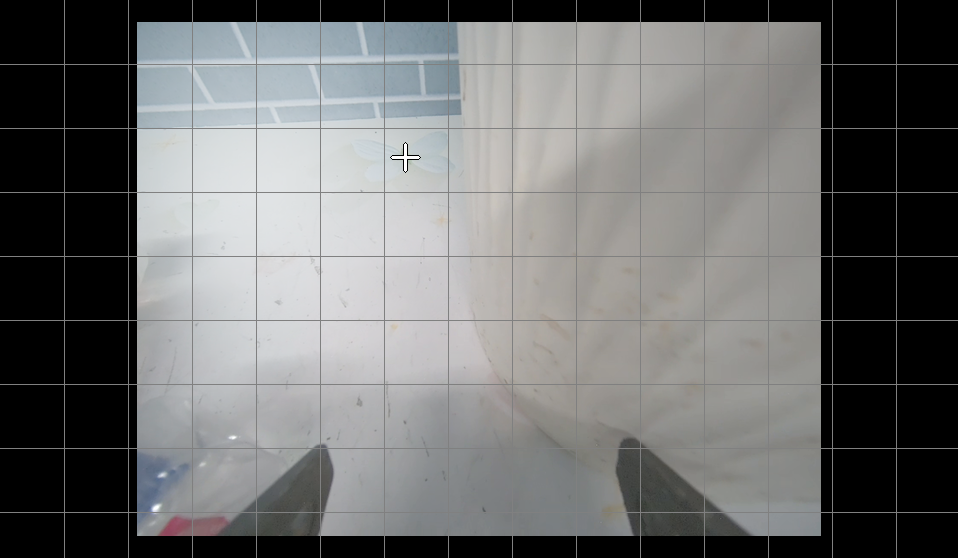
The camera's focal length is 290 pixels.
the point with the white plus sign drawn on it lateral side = left
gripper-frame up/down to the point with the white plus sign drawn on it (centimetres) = up 7
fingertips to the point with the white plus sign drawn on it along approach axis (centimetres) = 27
